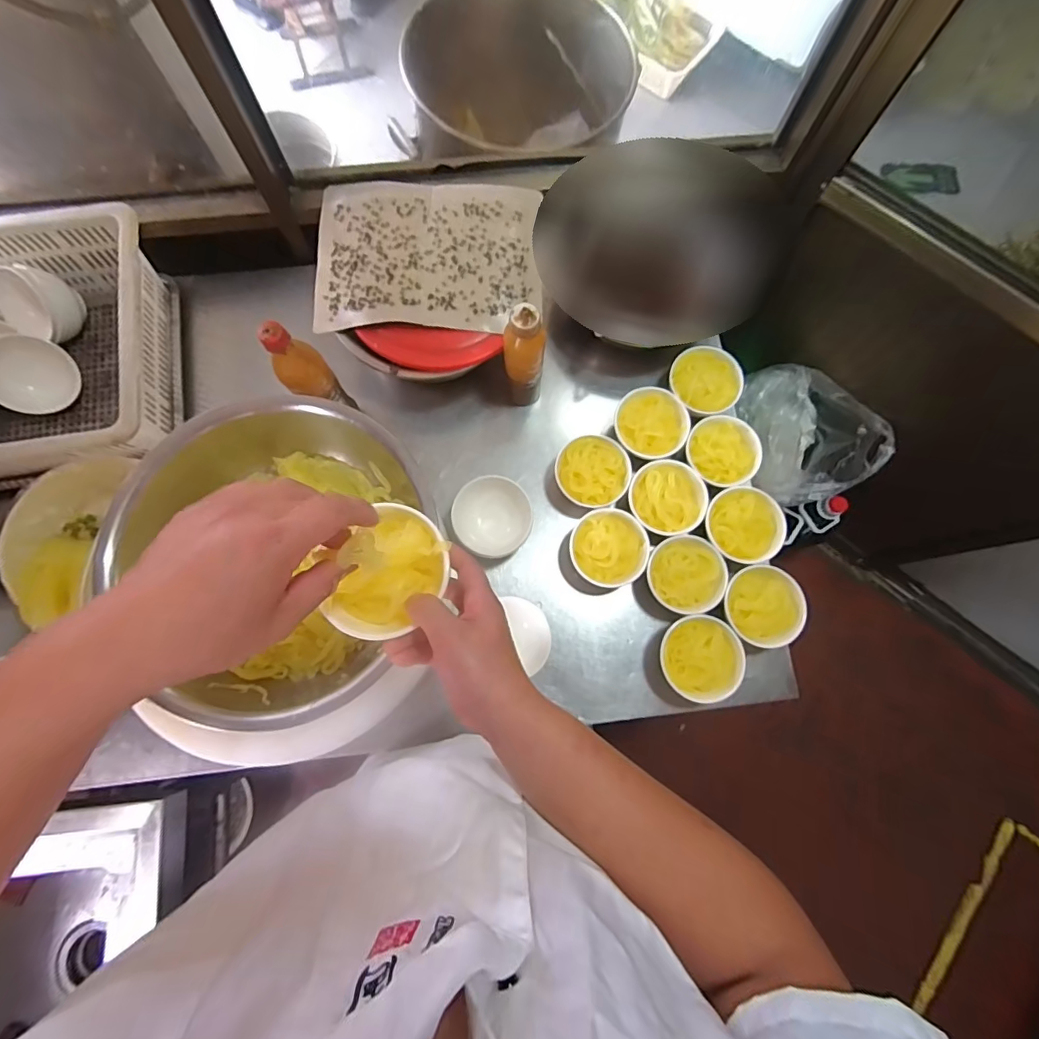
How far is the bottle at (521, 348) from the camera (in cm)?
70.7
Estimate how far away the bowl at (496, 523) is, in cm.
74.5
